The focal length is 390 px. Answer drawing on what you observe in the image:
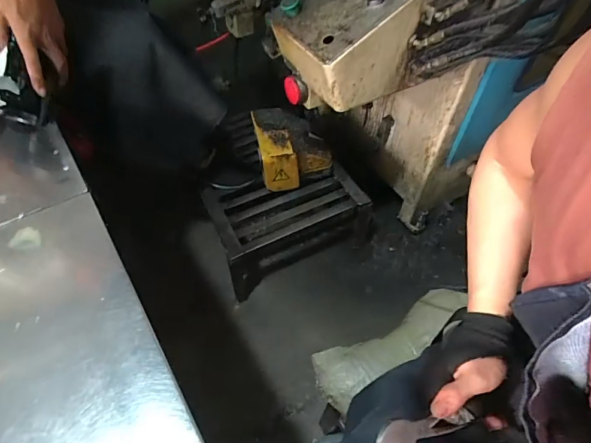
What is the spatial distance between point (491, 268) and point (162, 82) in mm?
732

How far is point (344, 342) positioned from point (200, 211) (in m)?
0.59

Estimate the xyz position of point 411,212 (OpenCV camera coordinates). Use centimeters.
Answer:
(40.4, -3.0, 136.7)

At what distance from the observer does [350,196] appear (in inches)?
47.87

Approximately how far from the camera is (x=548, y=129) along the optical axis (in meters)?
0.29

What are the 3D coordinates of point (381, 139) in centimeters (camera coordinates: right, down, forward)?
(29.2, -27.8, 133.2)

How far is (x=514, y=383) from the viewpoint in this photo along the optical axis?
0.44 metres

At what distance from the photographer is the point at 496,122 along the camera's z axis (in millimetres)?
1198

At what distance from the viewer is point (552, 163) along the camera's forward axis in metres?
0.30

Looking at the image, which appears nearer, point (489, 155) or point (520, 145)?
point (520, 145)

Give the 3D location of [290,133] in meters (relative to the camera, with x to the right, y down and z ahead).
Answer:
(-0.017, -0.264, 1.161)

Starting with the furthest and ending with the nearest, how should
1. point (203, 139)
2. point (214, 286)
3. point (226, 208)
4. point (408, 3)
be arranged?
point (214, 286), point (226, 208), point (203, 139), point (408, 3)

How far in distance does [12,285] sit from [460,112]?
1.03 m

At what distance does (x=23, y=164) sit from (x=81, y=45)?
25.0 centimetres

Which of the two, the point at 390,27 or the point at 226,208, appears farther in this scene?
the point at 226,208

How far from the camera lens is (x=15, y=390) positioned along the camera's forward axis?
414mm

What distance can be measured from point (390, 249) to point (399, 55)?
719 mm

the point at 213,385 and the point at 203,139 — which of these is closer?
the point at 203,139

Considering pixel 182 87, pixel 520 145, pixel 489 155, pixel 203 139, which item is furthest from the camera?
pixel 203 139

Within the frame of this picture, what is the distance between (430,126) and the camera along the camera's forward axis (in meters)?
1.13

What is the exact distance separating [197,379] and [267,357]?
29.9 cm

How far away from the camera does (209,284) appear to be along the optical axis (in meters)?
1.29

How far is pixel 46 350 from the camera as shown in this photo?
44.0 centimetres
